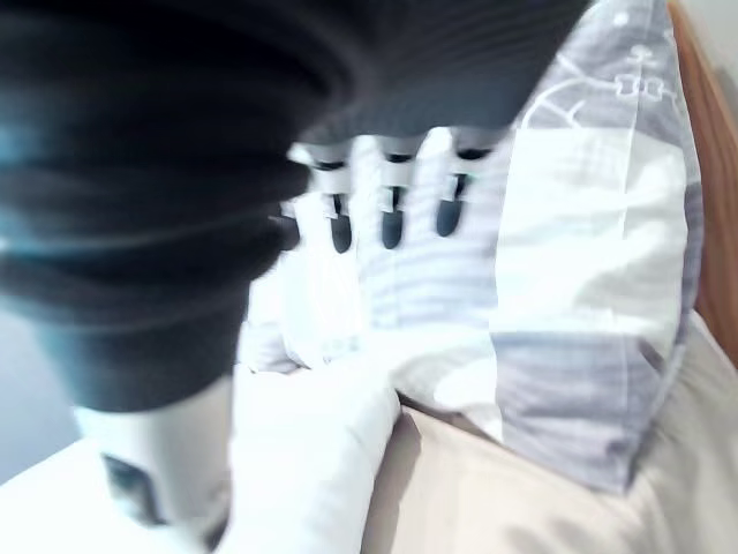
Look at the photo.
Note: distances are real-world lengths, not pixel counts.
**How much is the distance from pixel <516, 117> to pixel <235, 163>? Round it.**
I'd say 8 centimeters.

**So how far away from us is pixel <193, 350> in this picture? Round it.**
6 centimeters.

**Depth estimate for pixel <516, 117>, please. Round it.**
10 centimeters or so.

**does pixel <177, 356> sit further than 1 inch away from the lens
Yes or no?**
yes

